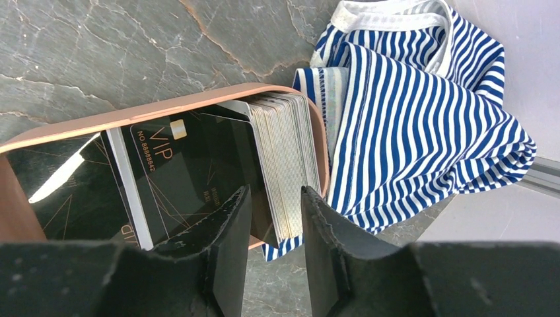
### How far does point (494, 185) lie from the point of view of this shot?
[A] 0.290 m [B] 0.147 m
[A]

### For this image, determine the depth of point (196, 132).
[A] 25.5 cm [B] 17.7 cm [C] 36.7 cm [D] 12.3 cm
[B]

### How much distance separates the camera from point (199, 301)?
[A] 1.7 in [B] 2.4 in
[B]

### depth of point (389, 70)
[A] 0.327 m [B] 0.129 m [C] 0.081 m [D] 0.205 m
[D]

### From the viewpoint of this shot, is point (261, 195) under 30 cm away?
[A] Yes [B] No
[A]

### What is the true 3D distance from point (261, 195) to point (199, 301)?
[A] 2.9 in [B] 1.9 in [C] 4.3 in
[C]

